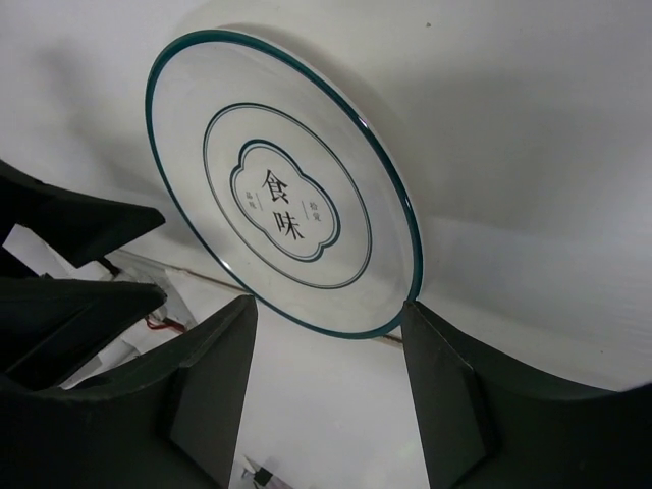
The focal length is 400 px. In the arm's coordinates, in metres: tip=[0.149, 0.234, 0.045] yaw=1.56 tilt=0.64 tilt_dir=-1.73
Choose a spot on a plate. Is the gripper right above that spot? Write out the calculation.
Plate: at (281, 178)
Spot straight below the gripper: (402, 225)
Gap right in the picture ≈ -0.069 m
Gap up in the picture ≈ -0.001 m
Picture right, in the arm's axes = (cos(yaw), sin(yaw)) = (cos(1.56), sin(1.56)) = (0.011, 1.000)
Picture up, in the arm's axes = (-sin(yaw), cos(yaw)) = (-1.000, 0.011)
Move = gap right * picture right + gap up * picture up = -0.069 * (0.011, 1.000) + (-0.001) * (-1.000, 0.011) = (0.000, -0.069) m
Goal = tip + move = (0.149, 0.234) + (0.000, -0.069) = (0.149, 0.165) m
Length of the move = sqrt(0.000^2 + (-0.069)^2) = 0.069 m
Lined up (within 0.02 m)? 0.069 >= 0.02, so no
